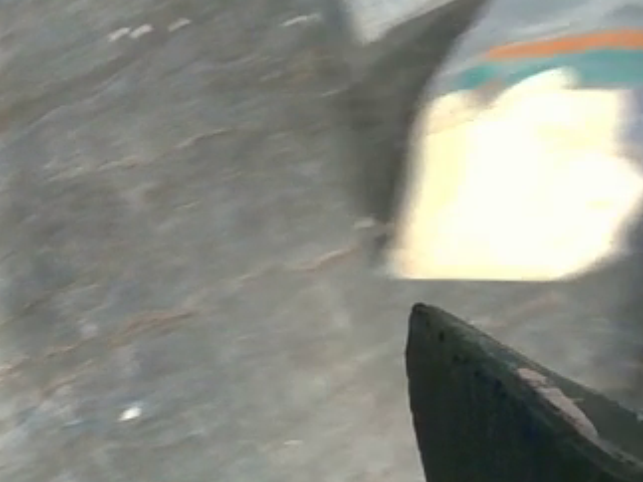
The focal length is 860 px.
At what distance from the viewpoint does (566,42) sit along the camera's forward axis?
307 mm

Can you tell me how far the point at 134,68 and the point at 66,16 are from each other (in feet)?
0.096

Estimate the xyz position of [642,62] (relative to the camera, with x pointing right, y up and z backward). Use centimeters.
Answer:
(10.6, 6.0, -31.1)

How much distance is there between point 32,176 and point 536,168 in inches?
6.74

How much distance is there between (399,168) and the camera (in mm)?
318

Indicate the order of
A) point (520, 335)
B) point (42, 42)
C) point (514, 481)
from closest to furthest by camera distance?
point (514, 481), point (42, 42), point (520, 335)

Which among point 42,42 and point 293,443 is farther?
point 293,443

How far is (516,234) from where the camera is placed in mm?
310

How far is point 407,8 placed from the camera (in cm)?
31.3

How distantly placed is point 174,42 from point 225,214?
62 mm

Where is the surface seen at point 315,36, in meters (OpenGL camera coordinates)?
(-0.003, 0.073, -0.308)

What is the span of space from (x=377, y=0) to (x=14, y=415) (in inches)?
7.54

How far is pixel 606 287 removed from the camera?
1.124 ft

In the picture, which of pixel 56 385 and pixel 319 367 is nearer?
pixel 56 385

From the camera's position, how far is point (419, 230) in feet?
1.002

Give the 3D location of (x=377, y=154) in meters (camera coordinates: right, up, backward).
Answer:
(0.018, 0.031, -0.316)

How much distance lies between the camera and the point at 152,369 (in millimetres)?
295

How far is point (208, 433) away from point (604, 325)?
0.153m

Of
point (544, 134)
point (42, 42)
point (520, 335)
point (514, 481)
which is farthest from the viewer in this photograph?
point (520, 335)

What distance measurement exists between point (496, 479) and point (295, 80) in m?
0.214

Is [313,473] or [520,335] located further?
[520,335]

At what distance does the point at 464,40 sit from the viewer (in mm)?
322

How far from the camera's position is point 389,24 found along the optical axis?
1.029ft
